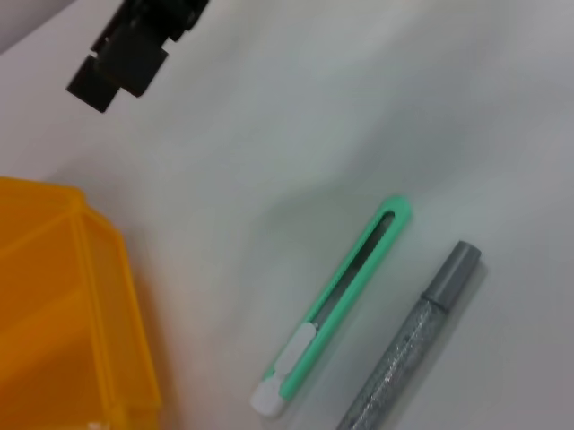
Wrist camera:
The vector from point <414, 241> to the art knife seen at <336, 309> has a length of 2.1 inches.
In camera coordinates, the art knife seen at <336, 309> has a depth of 10.6 inches.
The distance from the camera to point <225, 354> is 11.5 inches.
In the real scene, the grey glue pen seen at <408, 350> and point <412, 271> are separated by 1.7 inches, point to point.
